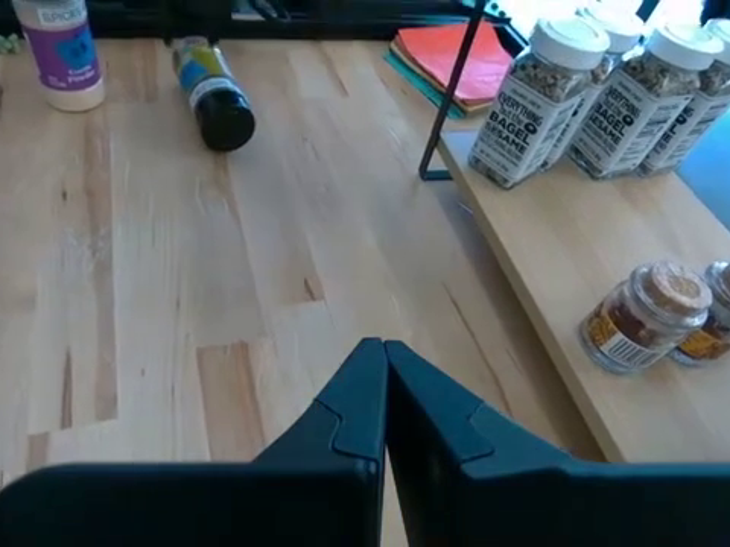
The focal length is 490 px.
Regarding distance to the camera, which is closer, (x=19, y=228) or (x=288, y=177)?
(x=19, y=228)

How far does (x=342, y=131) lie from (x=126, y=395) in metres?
0.293

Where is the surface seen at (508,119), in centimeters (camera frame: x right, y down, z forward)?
(9.5, -10.2, 33.1)

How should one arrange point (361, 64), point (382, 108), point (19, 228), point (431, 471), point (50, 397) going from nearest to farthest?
point (431, 471) < point (50, 397) < point (19, 228) < point (382, 108) < point (361, 64)

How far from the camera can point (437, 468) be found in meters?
0.065

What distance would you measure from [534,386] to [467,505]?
28.6 cm

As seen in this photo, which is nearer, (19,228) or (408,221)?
(19,228)

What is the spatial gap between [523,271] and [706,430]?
0.128m

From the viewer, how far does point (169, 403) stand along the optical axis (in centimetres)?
26.4

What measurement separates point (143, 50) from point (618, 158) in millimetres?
436

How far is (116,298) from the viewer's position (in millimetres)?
296

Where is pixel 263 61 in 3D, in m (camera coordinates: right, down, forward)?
(-0.104, -0.216, 0.495)

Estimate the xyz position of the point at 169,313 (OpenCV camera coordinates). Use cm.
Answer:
(-12.1, 2.5, 29.7)

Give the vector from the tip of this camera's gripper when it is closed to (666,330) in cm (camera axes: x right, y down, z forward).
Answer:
(14.5, 1.0, 14.2)

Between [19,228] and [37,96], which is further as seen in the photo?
[37,96]

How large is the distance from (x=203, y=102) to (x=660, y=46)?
0.318 metres

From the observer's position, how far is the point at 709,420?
0.275 meters

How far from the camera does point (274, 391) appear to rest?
28.1cm

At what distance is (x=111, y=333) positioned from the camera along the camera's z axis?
0.924ft

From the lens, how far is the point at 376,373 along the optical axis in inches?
3.41

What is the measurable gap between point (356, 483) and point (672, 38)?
38.0 cm

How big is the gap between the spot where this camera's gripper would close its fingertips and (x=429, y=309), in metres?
0.235

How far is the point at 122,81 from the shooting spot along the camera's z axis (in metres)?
0.431

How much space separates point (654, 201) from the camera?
393 millimetres

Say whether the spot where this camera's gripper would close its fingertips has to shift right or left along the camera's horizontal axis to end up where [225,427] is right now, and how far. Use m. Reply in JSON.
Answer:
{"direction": "left", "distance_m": 0.080}

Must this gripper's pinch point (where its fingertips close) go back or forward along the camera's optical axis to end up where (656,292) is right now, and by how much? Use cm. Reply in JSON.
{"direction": "forward", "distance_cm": 13.9}

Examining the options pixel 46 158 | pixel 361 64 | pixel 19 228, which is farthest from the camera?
pixel 361 64
